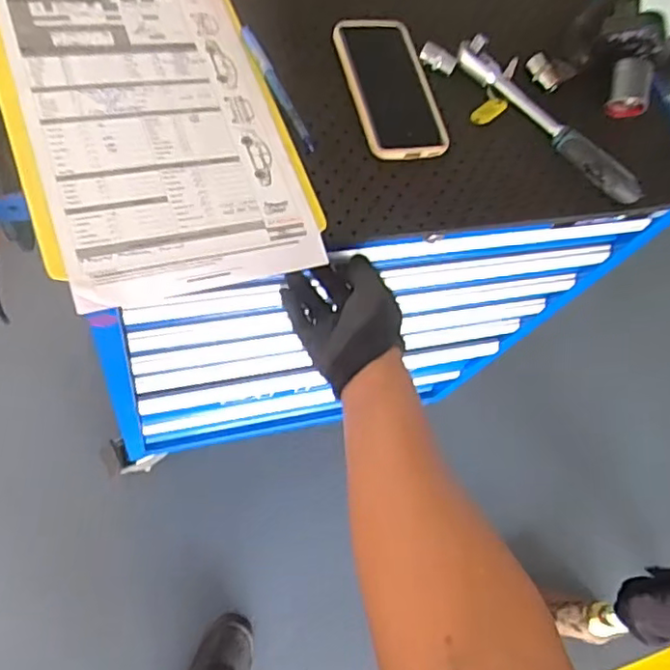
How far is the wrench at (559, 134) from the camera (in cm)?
65.9
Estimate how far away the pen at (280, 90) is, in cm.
60.8
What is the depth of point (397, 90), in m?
0.638
